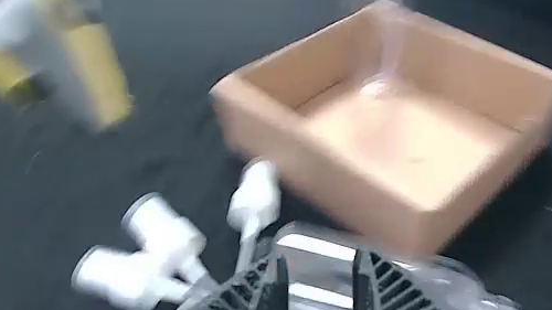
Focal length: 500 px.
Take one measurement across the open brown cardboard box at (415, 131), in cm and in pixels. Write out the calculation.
Actual size ≈ 17.6 cm
Edge pixels: (263, 58), (511, 178)
Apparent size = √((511 - 263)² + (178 - 58)²) = 276 px
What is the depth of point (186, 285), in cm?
26.0
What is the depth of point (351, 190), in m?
0.267
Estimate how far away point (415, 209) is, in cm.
23.6
